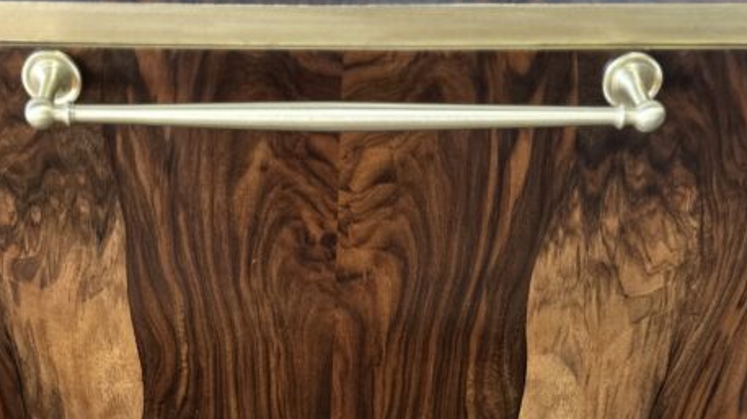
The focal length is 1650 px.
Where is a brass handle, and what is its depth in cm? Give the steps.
Position in the image: (302, 114)
Edge pixels: (28, 105), (664, 110)
Size in pixels = √((664 - 28)² + (110 - 105)²) = 636 px
Actual size ≈ 21.1 cm
Depth = focal length × actual size / size in pixels = 1650 × 21.1 / 636 = 54.7 cm
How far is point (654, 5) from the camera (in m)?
0.540
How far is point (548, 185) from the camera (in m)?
0.574
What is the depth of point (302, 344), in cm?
61.8
